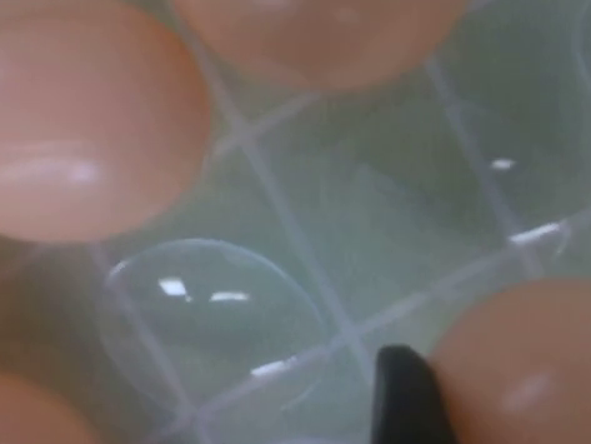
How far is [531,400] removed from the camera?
0.114 metres

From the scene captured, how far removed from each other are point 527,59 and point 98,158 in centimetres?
9.2

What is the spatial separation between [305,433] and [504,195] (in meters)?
0.069

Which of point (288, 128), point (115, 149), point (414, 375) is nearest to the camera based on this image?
point (414, 375)

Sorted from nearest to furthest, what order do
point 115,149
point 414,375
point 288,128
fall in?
point 414,375, point 115,149, point 288,128

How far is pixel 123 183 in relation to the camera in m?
0.142

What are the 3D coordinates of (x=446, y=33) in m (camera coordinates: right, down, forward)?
(0.029, -0.037, 0.152)

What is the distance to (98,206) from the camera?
0.469ft

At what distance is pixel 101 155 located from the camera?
0.458 ft

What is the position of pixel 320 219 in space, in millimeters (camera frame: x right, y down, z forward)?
(6, -1, 169)

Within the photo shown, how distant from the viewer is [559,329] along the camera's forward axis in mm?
121

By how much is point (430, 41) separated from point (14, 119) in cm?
7.9

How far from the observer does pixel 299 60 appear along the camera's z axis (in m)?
0.141

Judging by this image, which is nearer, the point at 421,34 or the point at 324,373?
the point at 421,34

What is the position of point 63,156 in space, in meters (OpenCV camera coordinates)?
(-0.043, -0.012, 0.138)

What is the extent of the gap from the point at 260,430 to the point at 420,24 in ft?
0.311

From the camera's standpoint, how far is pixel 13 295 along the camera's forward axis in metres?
0.171

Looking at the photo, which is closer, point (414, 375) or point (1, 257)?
point (414, 375)

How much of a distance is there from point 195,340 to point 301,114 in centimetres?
5.7

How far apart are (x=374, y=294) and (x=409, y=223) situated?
0.018 m

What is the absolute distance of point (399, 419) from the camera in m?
0.089

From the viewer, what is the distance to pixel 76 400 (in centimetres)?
17.4

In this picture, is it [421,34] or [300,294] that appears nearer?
[421,34]
